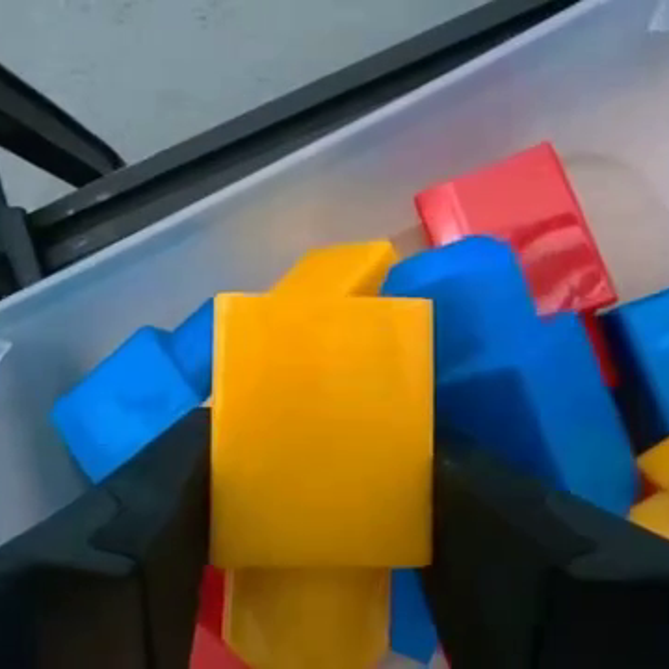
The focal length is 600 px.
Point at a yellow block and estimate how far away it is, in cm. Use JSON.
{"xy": [307, 614], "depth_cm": 9.1}
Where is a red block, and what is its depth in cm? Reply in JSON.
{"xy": [510, 201], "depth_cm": 12.4}
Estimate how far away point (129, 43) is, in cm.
119.3
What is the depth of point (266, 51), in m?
1.099
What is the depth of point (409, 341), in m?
0.089
